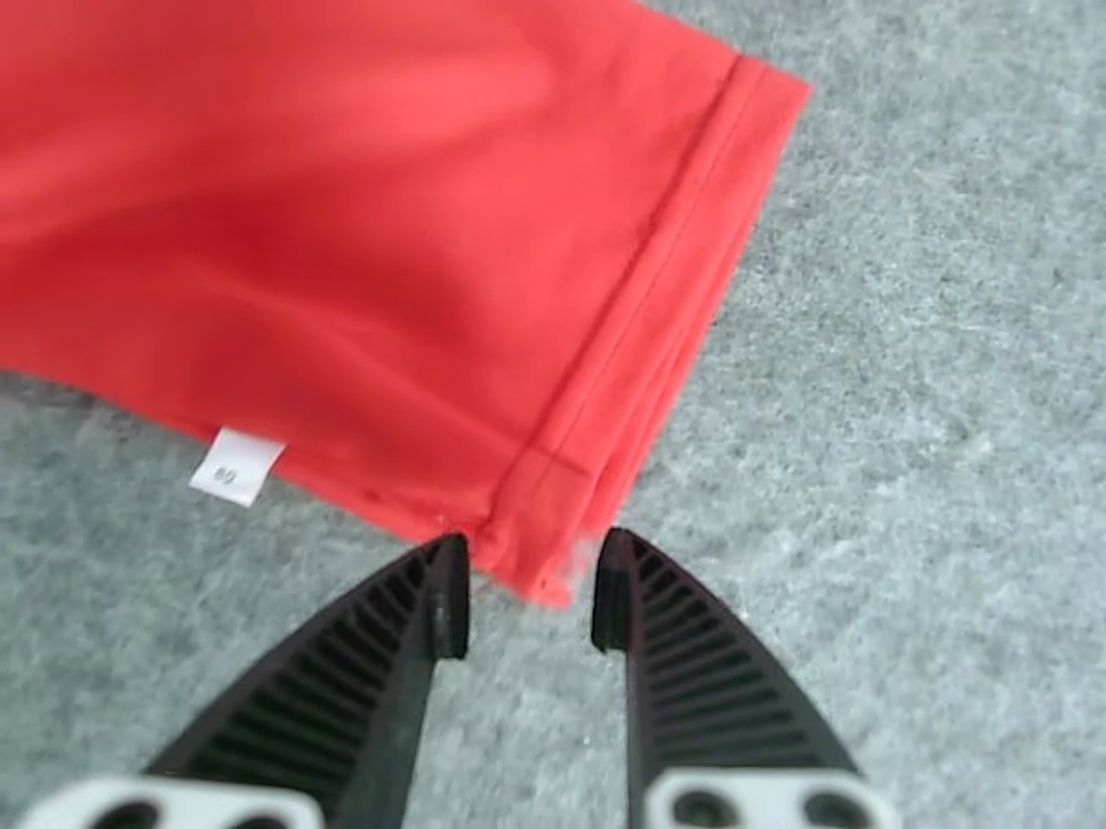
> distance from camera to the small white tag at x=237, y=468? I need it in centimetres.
Roughly 18.8 cm.
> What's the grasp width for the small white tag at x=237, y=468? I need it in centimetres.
Roughly 1.5 cm.
